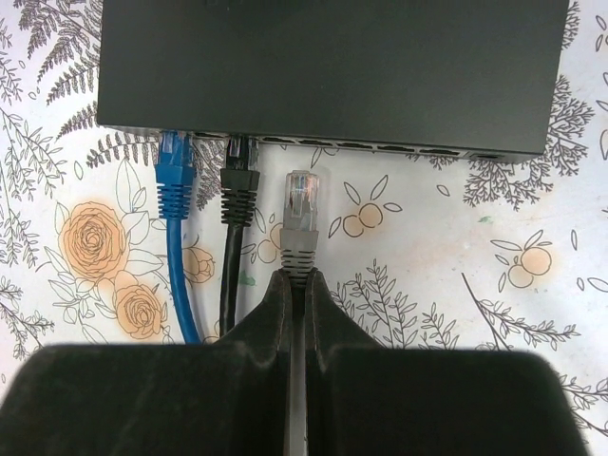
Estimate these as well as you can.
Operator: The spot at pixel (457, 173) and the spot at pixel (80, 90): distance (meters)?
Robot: About 0.175 metres.
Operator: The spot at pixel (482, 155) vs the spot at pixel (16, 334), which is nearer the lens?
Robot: The spot at pixel (482, 155).
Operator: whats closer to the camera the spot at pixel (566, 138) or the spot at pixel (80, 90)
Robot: The spot at pixel (566, 138).
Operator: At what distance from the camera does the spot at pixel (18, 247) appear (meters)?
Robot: About 0.195 metres.
